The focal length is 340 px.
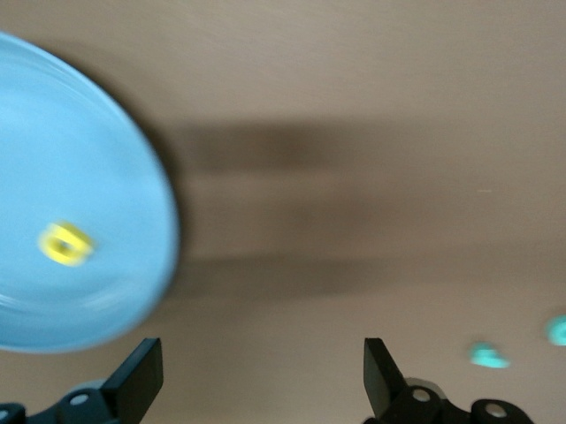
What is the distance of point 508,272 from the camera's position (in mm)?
251

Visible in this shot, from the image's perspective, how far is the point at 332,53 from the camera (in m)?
0.193

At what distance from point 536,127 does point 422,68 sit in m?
0.085

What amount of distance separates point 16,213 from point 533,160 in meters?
0.333

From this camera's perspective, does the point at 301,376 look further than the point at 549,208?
Yes

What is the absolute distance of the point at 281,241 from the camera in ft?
0.772

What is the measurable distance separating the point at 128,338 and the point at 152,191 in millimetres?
127

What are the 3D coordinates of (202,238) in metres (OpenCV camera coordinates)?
(-0.056, 0.016, 0.232)

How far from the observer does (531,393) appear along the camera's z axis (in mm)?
298

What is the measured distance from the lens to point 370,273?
24.7 centimetres

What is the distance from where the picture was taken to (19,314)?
237mm

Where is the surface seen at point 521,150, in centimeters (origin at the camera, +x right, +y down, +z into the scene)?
(15.1, -4.2, 21.7)

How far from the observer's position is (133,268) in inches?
9.02

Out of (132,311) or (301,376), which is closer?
(132,311)

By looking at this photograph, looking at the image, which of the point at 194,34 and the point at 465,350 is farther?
the point at 465,350

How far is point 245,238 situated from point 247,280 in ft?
0.108

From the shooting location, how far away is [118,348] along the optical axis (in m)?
0.263

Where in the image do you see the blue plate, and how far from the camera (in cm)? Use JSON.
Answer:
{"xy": [80, 159], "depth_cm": 20.4}
